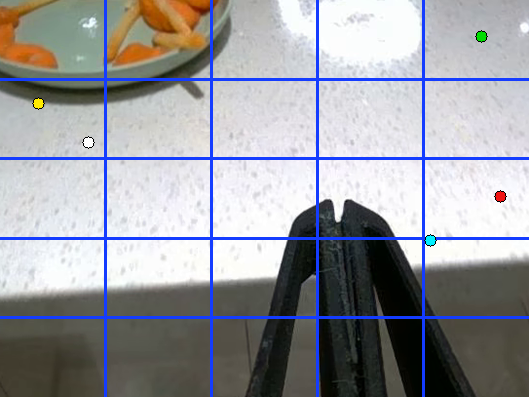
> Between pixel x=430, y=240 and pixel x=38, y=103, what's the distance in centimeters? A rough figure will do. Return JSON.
{"answer_cm": 27}
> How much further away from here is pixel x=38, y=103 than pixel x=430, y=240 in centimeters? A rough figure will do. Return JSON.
{"answer_cm": 8}
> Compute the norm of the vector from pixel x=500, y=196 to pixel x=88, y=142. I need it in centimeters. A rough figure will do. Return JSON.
{"answer_cm": 25}
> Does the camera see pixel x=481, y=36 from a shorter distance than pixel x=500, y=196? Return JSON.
{"answer": false}
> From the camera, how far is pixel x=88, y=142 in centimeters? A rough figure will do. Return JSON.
{"answer_cm": 41}
